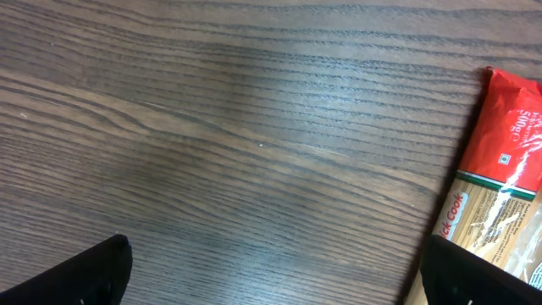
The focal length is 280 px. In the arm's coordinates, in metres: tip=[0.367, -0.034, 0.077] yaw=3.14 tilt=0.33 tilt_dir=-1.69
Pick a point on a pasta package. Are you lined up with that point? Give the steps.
Pasta package: pixel (489, 207)
Spot straight below the gripper: (265, 188)
Error right in the picture ~ 0.136 m
Error up in the picture ~ -0.008 m
Picture right, in the arm's axes = (cos(yaw), sin(yaw)) = (cos(3.14), sin(3.14)) = (-1.000, 0.002)
Picture up, in the arm's axes = (-sin(yaw), cos(yaw)) = (-0.002, -1.000)
Move = error right * picture right + error up * picture up = 0.136 * (-1.000, 0.002) + (-0.008) * (-0.002, -1.000) = (-0.136, 0.008) m
Goal = tip + move = (0.367, -0.034) + (-0.136, 0.008) = (0.231, -0.026) m
Length of the move = sqrt((-0.136)**2 + 0.008**2) = 0.136 m
Lined up (within 0.02 m)? 0.136 >= 0.02, so no
